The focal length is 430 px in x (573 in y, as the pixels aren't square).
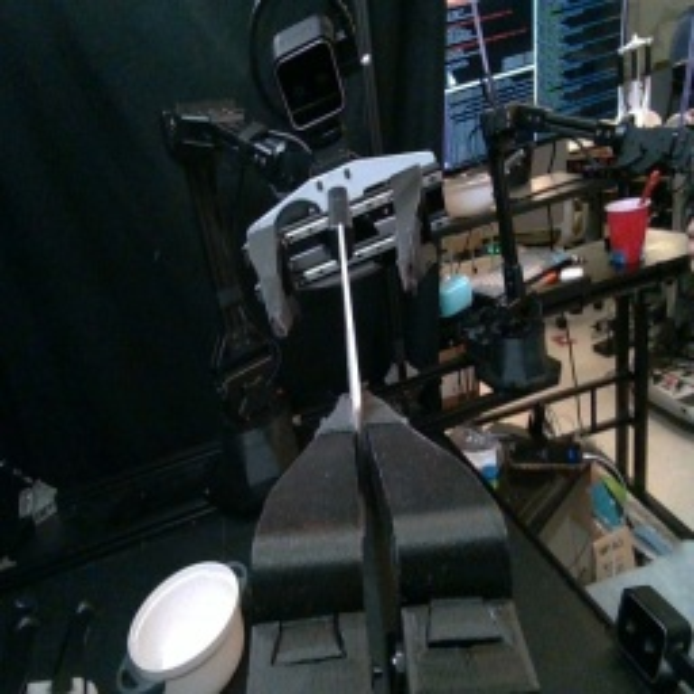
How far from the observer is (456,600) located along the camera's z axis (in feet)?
0.23

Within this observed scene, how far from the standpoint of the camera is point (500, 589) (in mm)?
70

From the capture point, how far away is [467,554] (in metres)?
0.07
